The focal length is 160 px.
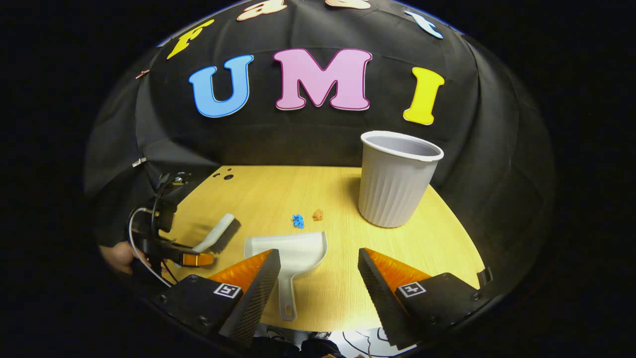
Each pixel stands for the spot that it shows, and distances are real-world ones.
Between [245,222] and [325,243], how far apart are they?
260mm

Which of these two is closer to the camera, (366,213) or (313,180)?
(366,213)

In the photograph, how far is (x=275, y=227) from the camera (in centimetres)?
43.2

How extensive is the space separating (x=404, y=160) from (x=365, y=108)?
13.65 inches

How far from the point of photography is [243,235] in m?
0.396

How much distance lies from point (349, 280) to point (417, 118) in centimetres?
65.4

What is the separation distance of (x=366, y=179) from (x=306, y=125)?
0.344 m

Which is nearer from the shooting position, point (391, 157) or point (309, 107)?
point (391, 157)

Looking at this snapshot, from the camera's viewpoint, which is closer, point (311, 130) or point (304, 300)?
point (304, 300)

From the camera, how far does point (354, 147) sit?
63.6 centimetres

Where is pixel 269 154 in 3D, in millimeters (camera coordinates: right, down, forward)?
(-225, -145, 678)

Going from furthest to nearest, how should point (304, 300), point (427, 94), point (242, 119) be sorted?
point (242, 119) → point (427, 94) → point (304, 300)

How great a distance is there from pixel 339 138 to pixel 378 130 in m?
0.164

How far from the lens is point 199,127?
547 mm

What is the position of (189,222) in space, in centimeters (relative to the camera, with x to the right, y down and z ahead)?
(-48.3, 16.4, 42.4)

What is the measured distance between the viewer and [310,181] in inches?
25.64

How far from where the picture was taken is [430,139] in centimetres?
54.6

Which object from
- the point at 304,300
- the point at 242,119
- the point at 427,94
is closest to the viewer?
the point at 304,300

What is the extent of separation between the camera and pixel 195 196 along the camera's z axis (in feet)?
1.806

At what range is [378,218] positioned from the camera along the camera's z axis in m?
0.397

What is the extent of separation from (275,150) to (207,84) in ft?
1.564

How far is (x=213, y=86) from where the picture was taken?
1.351ft

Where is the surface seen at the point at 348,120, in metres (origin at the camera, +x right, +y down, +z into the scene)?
(0.108, -0.267, 0.548)
